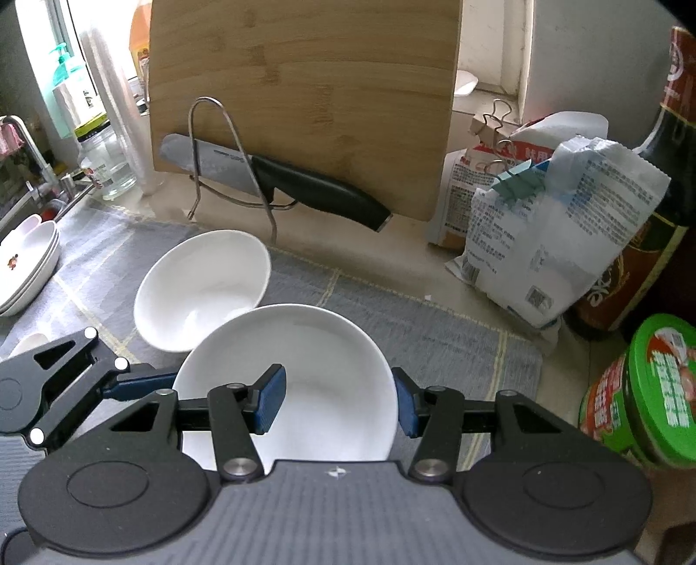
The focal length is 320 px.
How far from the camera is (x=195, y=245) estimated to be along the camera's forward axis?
247 millimetres

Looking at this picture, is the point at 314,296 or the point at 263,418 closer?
the point at 263,418

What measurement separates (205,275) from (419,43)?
0.24m

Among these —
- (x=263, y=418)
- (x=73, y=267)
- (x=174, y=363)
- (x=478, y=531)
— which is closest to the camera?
(x=478, y=531)

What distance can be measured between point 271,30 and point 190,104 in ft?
0.41

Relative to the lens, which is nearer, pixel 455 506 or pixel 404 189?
pixel 455 506

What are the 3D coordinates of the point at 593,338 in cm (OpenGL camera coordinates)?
(20.6, -3.2, -19.9)

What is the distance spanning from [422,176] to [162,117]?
0.31 m

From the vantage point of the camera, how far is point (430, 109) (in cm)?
18.6

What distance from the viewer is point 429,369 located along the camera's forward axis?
211 millimetres

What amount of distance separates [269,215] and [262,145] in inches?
2.56

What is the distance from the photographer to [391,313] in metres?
0.24

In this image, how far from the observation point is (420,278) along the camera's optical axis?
262 millimetres

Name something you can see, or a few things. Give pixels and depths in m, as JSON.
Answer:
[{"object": "knife", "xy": [304, 191], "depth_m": 0.244}, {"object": "grey checked cloth", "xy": [435, 339], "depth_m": 0.224}]

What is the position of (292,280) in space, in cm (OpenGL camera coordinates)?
(-3.8, 1.5, -27.5)

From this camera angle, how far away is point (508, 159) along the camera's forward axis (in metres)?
0.21

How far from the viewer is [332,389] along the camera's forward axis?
0.16 meters

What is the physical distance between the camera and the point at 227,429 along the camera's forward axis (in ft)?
0.23
